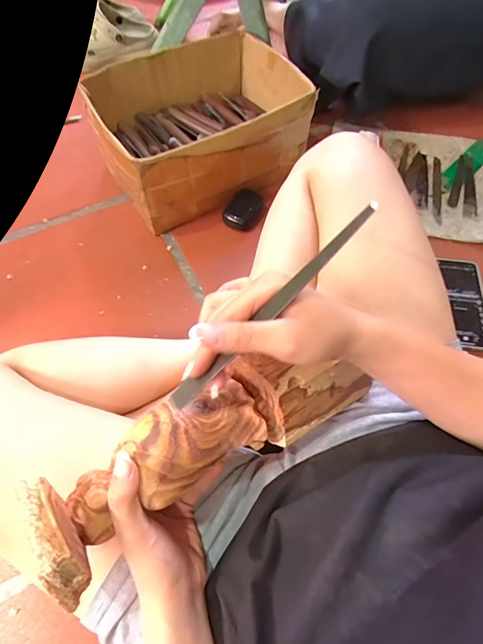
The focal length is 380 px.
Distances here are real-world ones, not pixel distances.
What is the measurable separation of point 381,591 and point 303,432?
0.129m

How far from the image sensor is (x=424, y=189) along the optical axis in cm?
71.7

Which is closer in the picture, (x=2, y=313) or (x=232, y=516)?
(x=232, y=516)

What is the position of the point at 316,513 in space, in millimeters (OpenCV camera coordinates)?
(54, 138, 276)

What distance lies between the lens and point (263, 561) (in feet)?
0.870

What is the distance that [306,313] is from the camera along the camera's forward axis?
255 mm

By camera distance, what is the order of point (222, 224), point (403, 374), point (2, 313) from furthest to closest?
point (222, 224) > point (2, 313) > point (403, 374)

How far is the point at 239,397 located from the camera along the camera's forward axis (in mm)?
313

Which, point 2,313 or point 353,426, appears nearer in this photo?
point 353,426

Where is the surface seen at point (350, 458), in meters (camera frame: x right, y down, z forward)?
(0.087, 0.110, 0.306)

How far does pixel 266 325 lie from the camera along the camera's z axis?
247 millimetres

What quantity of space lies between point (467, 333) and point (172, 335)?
1.444 feet

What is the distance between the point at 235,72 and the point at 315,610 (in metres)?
0.847

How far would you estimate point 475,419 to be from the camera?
29.0 centimetres

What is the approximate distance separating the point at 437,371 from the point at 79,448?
0.316 meters

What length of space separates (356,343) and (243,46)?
27.35 inches

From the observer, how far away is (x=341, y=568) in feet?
0.741

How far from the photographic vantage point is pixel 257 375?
31.4 centimetres

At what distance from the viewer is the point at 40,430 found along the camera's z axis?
362 mm

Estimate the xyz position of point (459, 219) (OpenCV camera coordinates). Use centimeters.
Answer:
(39.4, -18.5, 68.9)

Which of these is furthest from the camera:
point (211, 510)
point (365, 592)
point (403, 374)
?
point (211, 510)

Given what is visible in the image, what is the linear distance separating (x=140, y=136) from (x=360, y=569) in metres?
0.753

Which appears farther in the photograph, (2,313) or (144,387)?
(2,313)
